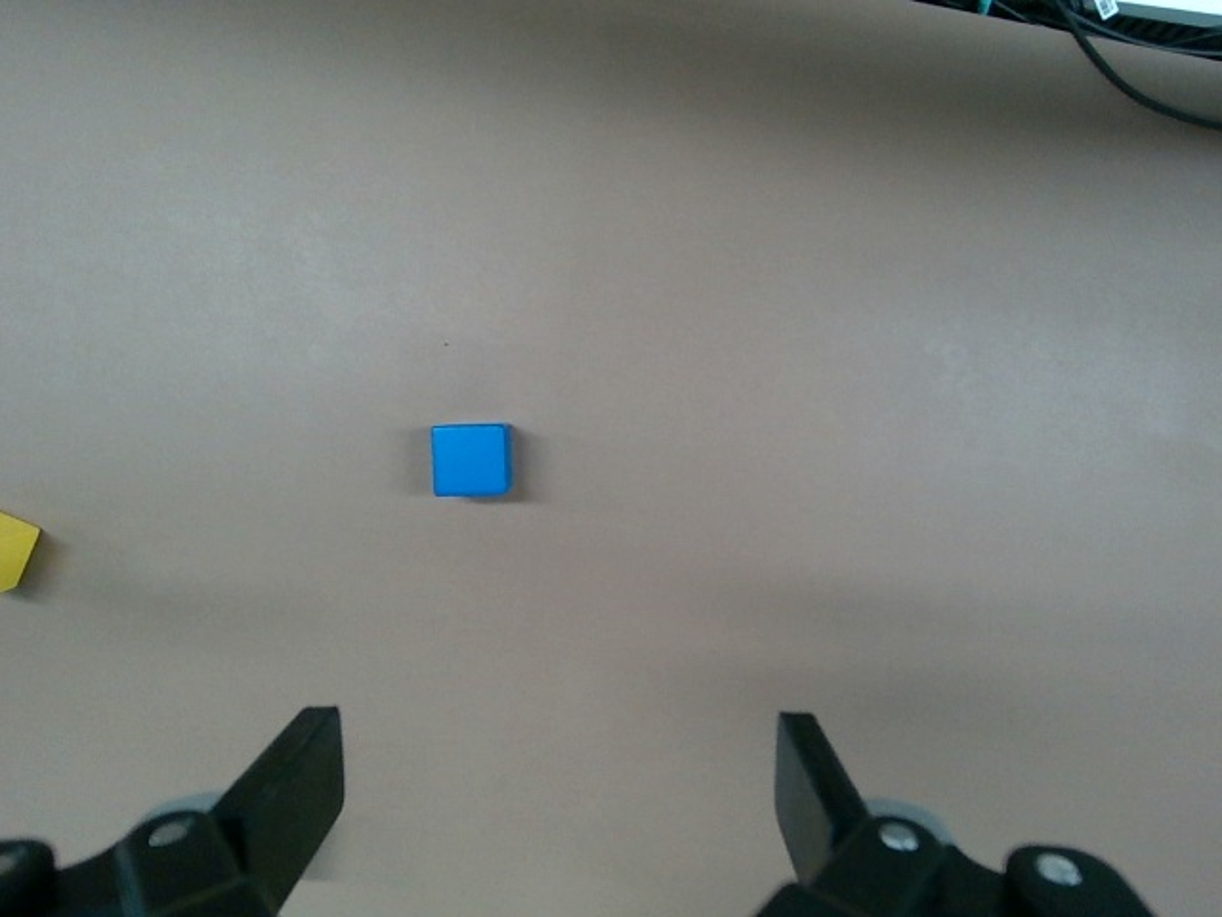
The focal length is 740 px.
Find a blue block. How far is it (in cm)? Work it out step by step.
Location: (472, 463)
Endpoints: (432, 460), (512, 460)
Span in pixels = 512 - 432 = 80 px
Actual span ≈ 5.5 cm
Distance from the camera = focal length * actual span / span in pixels = 740 * 5.5 / 80 = 50.9 cm
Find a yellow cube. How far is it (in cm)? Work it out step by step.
Location: (16, 549)
Endpoints: (21, 520), (21, 583)
Span in pixels = 583 - 520 = 63 px
Actual span ≈ 4.7 cm
Distance from the camera = focal length * actual span / span in pixels = 740 * 4.7 / 63 = 55.2 cm
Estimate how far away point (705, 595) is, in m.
0.574
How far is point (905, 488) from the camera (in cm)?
57.3
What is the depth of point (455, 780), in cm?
57.8
